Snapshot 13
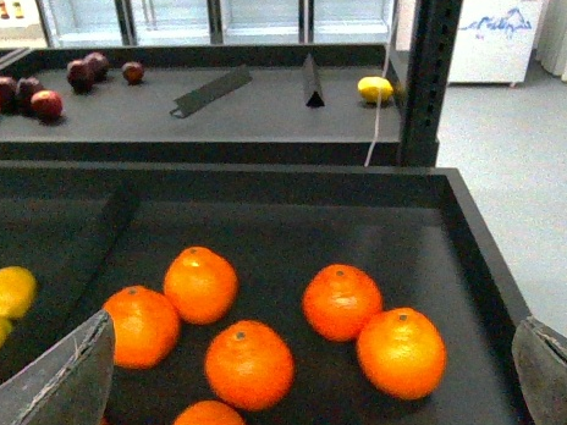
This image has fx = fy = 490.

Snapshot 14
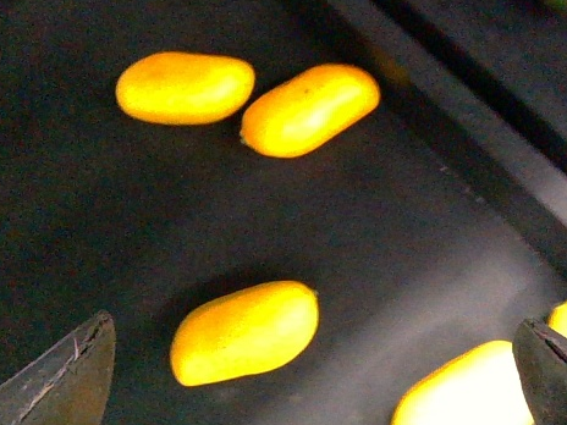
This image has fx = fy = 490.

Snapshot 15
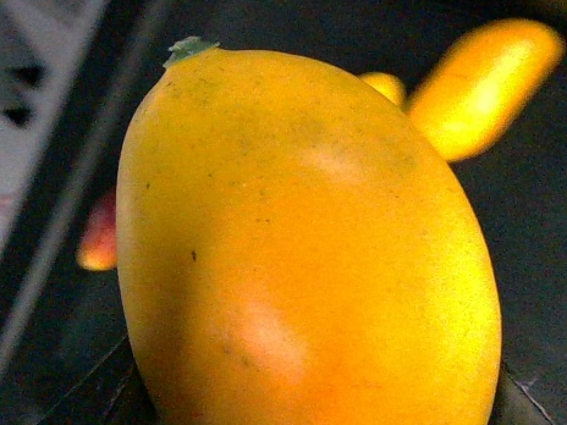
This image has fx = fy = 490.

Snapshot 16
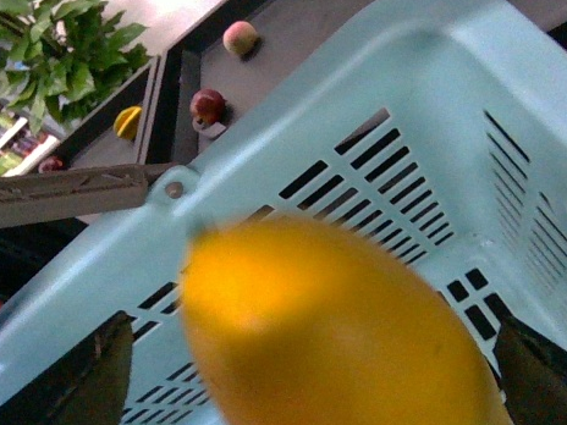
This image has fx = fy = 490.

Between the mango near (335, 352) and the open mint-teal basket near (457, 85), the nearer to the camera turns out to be the mango.
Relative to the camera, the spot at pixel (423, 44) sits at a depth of 168 millimeters.
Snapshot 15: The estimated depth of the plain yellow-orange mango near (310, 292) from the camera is 67 millimeters.
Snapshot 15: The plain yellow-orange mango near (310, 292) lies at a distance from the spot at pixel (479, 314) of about 28 millimeters.
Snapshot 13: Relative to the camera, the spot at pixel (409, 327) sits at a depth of 519 millimeters.
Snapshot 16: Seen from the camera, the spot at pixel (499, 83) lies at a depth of 148 millimeters.
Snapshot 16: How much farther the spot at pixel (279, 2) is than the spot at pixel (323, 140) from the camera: 947 millimeters.
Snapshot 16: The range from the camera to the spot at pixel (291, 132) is 183 millimeters.
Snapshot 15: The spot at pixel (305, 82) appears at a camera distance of 77 millimeters.
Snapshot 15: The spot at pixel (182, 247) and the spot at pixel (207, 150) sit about 14 millimeters from each other.
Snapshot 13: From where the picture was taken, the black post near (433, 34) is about 744 millimeters away.
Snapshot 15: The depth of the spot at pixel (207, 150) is 71 millimeters.
